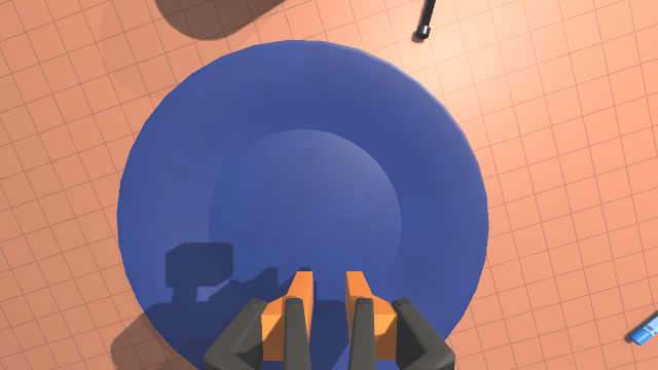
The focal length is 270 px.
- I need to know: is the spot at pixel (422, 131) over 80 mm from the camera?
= Yes.
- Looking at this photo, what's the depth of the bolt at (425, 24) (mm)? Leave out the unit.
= 192
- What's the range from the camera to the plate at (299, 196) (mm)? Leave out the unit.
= 212
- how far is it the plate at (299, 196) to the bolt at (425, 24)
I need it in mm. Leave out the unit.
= 155
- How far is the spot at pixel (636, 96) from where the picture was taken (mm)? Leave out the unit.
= 203
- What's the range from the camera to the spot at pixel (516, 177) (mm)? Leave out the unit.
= 211
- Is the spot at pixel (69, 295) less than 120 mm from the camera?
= No.
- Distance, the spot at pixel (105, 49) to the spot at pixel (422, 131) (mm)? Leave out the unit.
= 244
